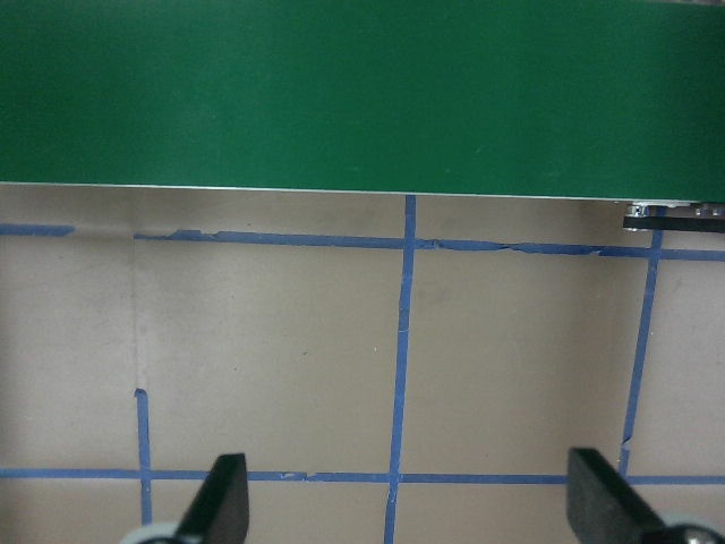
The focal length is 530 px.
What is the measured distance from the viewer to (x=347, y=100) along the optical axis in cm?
39.4

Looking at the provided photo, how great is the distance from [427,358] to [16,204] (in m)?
0.398

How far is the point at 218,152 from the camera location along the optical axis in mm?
394

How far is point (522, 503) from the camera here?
0.545 meters

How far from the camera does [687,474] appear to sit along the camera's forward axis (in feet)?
1.802

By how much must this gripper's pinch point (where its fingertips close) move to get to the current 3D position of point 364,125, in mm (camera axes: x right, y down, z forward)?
(-12, -168, 237)

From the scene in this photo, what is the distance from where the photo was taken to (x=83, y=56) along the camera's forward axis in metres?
0.377

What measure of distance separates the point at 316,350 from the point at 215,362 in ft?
0.314

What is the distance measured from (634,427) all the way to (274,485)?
0.369 metres

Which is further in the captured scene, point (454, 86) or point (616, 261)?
point (616, 261)

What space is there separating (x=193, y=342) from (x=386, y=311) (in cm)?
18.4

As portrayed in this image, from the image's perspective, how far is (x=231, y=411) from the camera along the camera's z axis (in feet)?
1.669

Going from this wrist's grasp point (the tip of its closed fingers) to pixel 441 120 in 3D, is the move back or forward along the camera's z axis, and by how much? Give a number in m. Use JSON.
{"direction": "forward", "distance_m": 0.240}

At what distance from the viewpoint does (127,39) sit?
37.6 centimetres

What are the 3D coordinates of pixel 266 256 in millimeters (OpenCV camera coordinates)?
(-90, -14, 483)

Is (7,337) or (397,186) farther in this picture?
(7,337)

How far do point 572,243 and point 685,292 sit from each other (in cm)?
12.7

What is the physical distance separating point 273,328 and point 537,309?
0.253 m

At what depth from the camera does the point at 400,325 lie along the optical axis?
0.503 m

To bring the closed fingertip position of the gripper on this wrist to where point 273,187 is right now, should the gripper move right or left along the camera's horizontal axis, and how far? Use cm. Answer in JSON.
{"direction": "left", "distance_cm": 8.1}

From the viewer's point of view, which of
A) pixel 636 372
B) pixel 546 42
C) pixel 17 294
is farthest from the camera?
pixel 636 372

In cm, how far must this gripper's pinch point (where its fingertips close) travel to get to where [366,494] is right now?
40.9

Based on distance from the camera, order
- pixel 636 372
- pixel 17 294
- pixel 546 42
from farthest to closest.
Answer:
pixel 636 372 → pixel 17 294 → pixel 546 42

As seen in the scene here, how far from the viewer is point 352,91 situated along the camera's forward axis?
394 mm

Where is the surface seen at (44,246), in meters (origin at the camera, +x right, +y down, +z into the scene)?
(-0.286, -0.023, 0.470)

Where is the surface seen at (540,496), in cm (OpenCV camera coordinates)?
(18.2, 23.3, 54.4)
